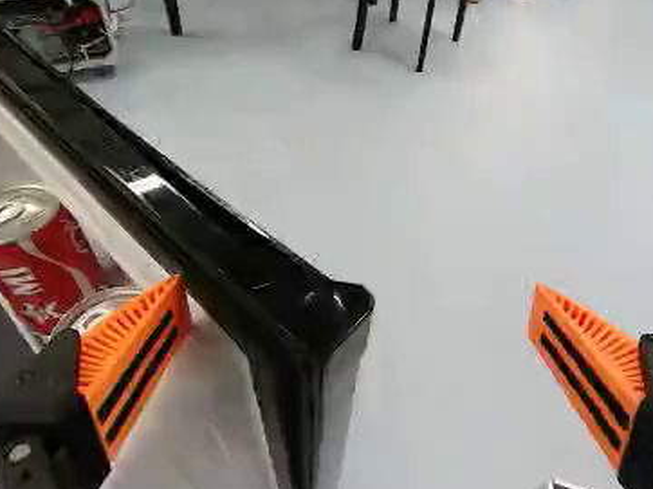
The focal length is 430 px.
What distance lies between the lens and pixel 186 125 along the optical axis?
1.548 m

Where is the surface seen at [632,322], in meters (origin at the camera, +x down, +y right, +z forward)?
(0.198, 0.776, 1.050)

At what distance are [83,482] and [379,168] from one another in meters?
1.354

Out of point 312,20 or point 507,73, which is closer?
point 507,73

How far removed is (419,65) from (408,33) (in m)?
0.406

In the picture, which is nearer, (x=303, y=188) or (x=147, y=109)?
(x=303, y=188)

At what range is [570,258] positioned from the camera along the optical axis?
46.43 inches

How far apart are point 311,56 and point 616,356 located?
2.012 m

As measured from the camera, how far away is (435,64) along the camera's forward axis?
6.290 ft

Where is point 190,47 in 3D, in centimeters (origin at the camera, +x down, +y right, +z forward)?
(-89.7, -61.6, 193.2)

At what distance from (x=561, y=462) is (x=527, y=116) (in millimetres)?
1296

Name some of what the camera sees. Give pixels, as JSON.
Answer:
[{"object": "red-and-white soda can", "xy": [33, 264]}]

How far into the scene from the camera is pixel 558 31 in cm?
222.4

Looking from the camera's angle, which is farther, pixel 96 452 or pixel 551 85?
pixel 551 85

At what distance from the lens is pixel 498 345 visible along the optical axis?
101.4 centimetres

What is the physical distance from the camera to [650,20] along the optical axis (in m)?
2.412

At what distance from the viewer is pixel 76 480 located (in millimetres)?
123

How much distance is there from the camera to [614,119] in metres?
1.653
